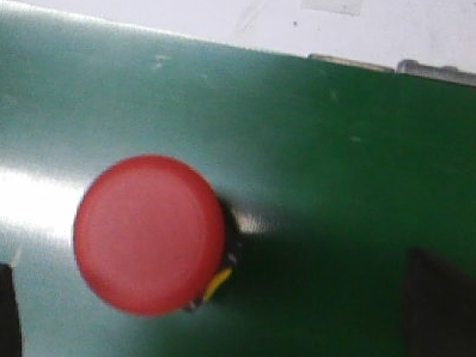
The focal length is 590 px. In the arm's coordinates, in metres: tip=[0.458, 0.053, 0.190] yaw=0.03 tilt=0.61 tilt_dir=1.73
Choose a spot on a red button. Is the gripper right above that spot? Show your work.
Red button: at (150, 227)
Spot straight below the gripper: (242, 298)
Offset right in the picture ≈ -0.016 m
Offset up in the picture ≈ 0.016 m
Picture right, in the arm's axes = (cos(yaw), sin(yaw)) = (cos(0.03), sin(0.03)) = (1.000, 0.030)
Picture up, in the arm's axes = (-sin(yaw), cos(yaw)) = (-0.030, 1.000)
Move = offset right · picture right + offset up · picture up = -0.016 · (1.000, 0.030) + 0.016 · (-0.030, 1.000) = (-0.016, 0.016) m
Goal = tip + move = (0.458, 0.053) + (-0.016, 0.016) = (0.442, 0.069) m
Distance to move = √((-0.016)² + 0.016²) = 0.023 m
Lined up (within 0.02 m)? 0.023 ≥ 0.02, so no
